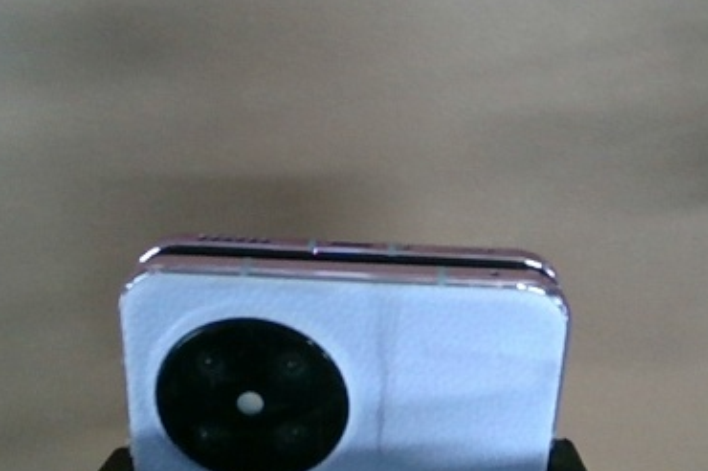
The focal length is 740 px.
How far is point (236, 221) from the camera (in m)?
0.23
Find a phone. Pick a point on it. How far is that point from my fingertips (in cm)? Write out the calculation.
Where the fingertips would meet: at (344, 464), depth: about 16.4 cm
Phone: at (343, 403), depth: about 12.2 cm
Ahead = object depth - fingertip depth = 12.2 - 16.4 = -4.2 cm
Right of the fingertips: about 0.3 cm
Down from the fingertips: about -2.5 cm
Straight-line distance = sqrt(ahead^2 + right^2 + down^2) = sqrt((-4.2)^2 + 0.3^2 + (-2.5)^2) = 4.9 cm
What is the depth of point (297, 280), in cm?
11.7
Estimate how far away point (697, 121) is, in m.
0.23
